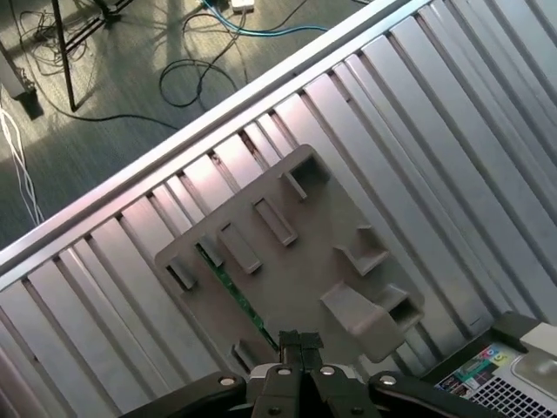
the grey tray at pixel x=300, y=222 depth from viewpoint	14 inches.
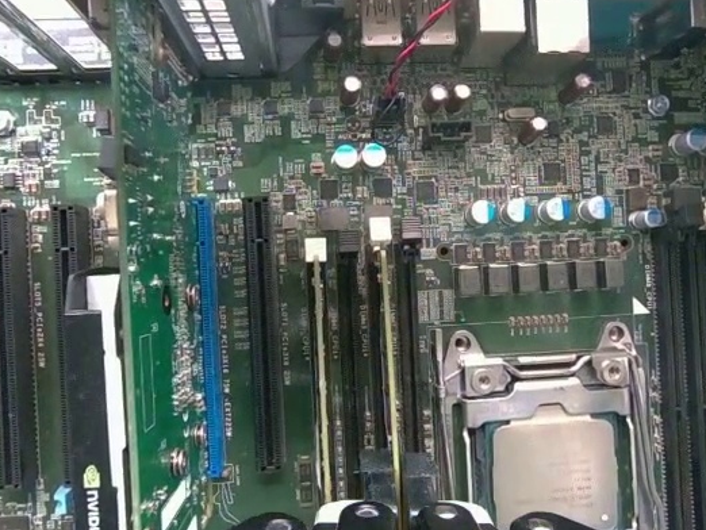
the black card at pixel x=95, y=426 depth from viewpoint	4 inches.
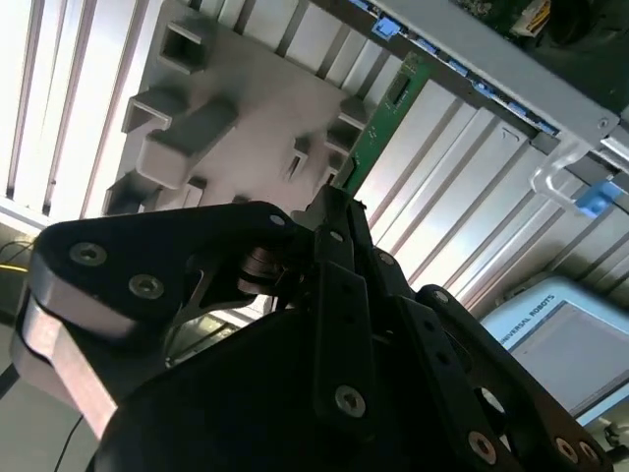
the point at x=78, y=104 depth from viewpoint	15 inches.
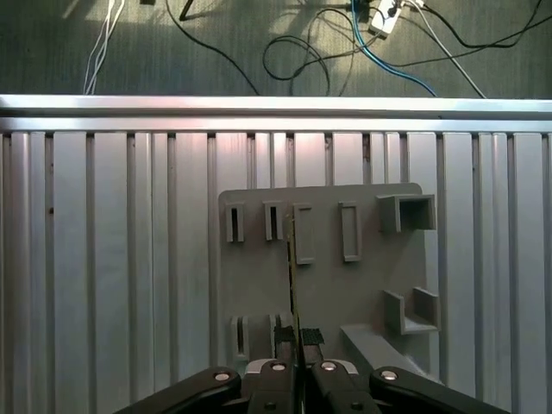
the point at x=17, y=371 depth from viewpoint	13 inches.
